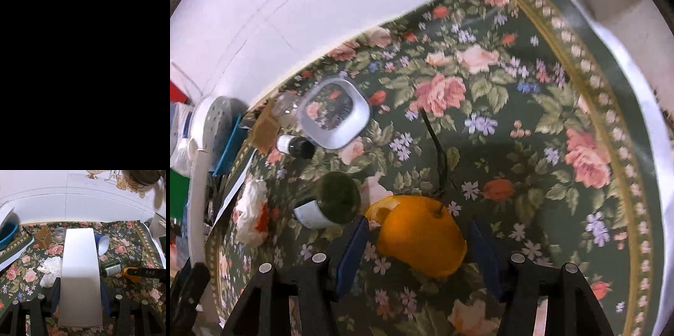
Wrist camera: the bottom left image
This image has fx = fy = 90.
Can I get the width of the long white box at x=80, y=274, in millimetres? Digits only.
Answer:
47
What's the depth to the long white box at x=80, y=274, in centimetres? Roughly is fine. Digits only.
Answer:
11
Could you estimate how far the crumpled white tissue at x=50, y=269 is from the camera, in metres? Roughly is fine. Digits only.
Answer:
0.19
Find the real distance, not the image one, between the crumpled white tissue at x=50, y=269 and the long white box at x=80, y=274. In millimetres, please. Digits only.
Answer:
107
